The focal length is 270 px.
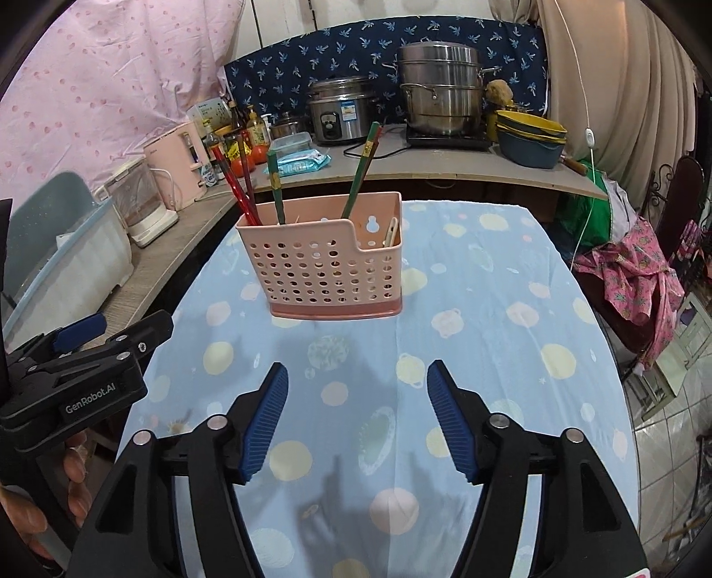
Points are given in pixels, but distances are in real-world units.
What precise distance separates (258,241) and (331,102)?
0.771 meters

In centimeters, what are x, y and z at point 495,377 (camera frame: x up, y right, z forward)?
(-8.9, 15.6, 27.6)

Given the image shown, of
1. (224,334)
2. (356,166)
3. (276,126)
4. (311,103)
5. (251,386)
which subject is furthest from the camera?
(276,126)

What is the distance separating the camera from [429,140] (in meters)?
0.745

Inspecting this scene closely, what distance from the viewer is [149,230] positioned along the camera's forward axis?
1.830ft

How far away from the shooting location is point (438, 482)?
0.212 m

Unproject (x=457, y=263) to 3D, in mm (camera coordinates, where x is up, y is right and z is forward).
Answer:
(55, 156, 412)

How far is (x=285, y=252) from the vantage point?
29.8 cm

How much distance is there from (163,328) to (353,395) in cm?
20.9

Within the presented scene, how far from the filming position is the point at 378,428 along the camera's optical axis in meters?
0.260

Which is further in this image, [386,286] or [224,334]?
[224,334]

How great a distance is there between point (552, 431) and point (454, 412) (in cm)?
24.6

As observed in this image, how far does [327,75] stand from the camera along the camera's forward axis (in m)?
0.902

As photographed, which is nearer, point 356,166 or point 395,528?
point 395,528

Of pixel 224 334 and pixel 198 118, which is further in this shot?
pixel 198 118

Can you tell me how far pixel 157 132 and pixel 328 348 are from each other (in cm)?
100.8

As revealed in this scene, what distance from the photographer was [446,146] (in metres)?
0.750

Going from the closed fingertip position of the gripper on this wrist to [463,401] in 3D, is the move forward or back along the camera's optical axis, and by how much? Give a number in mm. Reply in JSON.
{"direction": "back", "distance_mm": 44}

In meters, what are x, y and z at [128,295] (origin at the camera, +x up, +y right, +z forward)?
(0.006, -0.462, 0.413)

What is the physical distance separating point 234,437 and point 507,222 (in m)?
0.570

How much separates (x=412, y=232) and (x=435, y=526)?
1.469 ft

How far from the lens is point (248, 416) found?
7.7 centimetres

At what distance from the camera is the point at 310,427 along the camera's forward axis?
0.269 meters

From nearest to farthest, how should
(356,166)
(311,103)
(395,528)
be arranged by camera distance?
(395,528) → (356,166) → (311,103)

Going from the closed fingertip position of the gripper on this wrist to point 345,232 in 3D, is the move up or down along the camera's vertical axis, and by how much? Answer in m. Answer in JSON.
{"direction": "up", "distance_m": 0.104}

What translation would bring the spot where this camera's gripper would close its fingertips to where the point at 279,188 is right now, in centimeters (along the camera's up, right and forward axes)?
(13.4, -7.1, 9.4)

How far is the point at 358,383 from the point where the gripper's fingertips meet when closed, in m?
0.179
